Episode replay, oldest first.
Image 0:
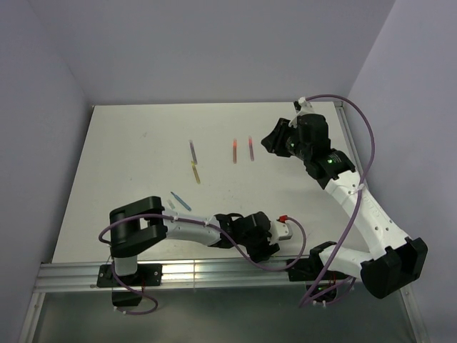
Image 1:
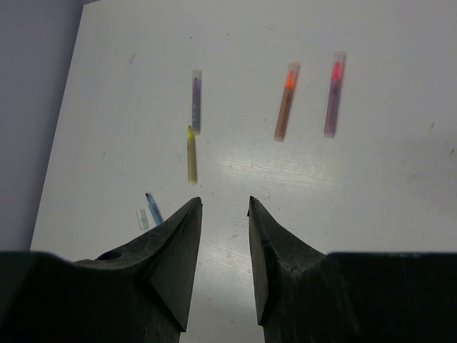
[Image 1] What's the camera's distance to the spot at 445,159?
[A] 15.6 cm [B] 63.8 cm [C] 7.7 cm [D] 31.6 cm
[D]

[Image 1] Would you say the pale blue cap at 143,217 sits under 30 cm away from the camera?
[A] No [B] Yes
[A]

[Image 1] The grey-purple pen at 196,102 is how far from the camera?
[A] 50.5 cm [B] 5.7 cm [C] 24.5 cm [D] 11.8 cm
[A]

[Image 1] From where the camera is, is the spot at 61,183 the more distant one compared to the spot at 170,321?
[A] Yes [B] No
[A]

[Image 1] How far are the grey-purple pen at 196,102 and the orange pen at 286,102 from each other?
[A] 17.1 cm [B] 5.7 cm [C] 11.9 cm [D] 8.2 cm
[A]

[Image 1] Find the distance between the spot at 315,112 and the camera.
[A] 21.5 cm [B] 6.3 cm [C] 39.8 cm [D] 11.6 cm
[C]

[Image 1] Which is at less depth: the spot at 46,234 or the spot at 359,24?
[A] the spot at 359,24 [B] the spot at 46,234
[A]

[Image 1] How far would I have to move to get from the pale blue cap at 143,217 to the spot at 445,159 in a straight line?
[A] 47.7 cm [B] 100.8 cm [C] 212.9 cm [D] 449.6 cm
[A]

